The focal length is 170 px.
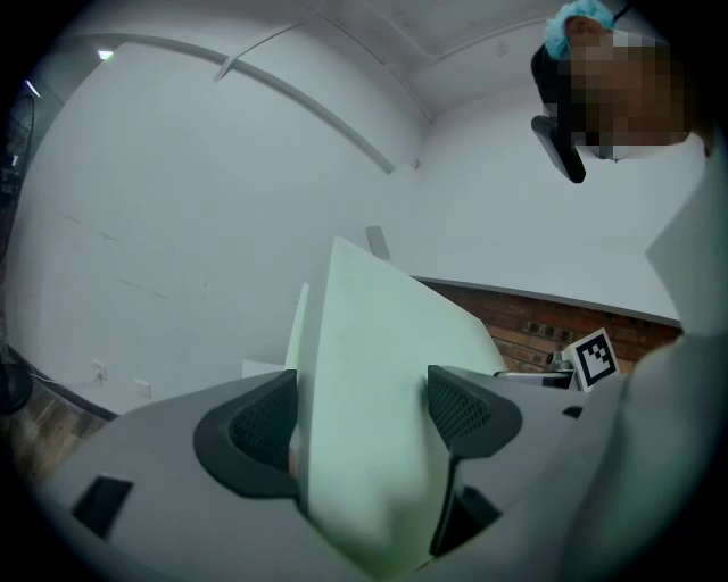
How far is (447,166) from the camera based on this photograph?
986 millimetres

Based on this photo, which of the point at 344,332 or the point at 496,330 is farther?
the point at 496,330

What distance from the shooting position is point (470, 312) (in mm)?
785

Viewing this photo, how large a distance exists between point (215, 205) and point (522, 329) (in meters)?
1.46

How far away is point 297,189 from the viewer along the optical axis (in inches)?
31.41

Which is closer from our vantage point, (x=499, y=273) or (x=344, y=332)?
(x=344, y=332)

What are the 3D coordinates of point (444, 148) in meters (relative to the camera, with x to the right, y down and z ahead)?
(0.633, -1.109, 1.065)

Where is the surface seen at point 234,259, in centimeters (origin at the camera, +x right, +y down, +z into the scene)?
(-59.7, -13.0, 67.9)

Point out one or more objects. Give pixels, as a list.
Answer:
- folder [364,422]

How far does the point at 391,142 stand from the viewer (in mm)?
1051

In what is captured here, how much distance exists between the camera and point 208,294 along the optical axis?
0.62 meters

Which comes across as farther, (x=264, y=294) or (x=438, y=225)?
(x=438, y=225)

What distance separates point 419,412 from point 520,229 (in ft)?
2.83

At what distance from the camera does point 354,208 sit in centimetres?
101.3

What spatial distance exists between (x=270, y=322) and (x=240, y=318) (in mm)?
148

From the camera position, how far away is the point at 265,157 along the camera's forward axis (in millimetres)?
670

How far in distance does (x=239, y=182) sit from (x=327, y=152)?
525mm

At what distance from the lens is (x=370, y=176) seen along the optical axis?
104.9cm
